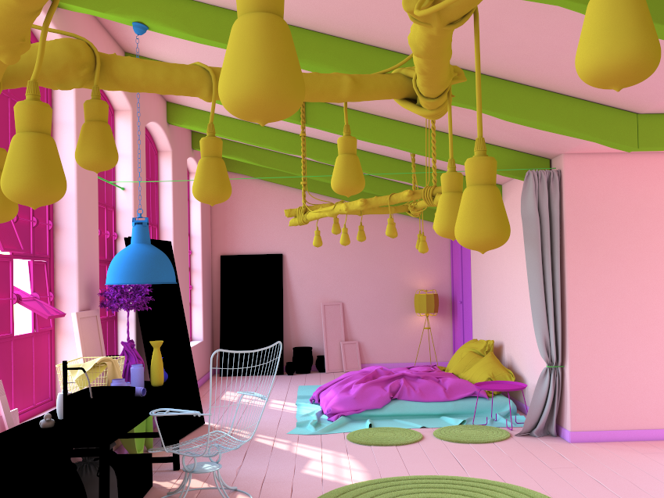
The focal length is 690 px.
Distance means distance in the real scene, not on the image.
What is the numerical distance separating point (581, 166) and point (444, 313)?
629cm

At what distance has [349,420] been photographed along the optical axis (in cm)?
821

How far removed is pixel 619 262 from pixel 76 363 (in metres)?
5.23

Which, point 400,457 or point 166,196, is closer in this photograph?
point 400,457

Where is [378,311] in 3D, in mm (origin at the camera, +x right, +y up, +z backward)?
(867, -1174, -12965)

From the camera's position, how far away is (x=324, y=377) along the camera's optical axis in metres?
12.1

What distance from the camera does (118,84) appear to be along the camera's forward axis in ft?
5.83

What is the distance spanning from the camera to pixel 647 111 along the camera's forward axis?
5.30 metres

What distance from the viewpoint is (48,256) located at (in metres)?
5.64

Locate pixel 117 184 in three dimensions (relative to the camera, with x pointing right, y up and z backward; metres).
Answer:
(-2.32, 0.69, -7.56)

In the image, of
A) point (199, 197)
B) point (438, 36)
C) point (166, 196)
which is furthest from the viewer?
point (166, 196)

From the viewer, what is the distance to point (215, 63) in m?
6.94

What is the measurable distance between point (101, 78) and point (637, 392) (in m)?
6.64

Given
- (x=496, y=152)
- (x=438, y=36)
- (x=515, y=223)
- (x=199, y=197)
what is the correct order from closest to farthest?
(x=438, y=36) < (x=199, y=197) < (x=496, y=152) < (x=515, y=223)

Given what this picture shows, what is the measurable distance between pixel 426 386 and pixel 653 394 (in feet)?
8.59

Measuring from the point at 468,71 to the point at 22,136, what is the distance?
4.64 meters

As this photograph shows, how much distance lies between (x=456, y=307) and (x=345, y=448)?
6.23 metres

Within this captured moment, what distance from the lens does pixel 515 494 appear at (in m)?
5.15

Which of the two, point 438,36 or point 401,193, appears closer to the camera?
point 438,36

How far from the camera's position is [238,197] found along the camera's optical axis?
13.0 meters

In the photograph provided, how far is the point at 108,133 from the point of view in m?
1.71

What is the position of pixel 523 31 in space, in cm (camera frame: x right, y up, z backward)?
(122, 138, -443)

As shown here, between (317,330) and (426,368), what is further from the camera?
(317,330)
